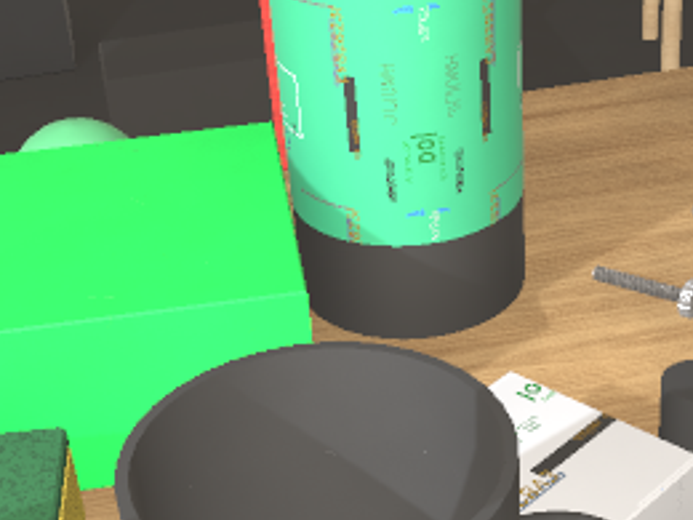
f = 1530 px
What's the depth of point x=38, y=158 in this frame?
About 57.2cm.

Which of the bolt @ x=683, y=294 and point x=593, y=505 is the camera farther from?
The bolt @ x=683, y=294.

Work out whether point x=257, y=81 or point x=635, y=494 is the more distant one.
Point x=257, y=81.

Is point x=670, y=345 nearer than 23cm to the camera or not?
Nope.

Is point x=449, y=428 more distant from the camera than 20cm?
Yep.

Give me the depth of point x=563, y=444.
About 45.9cm.

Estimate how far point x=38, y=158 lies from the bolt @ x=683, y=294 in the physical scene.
About 24.2cm.

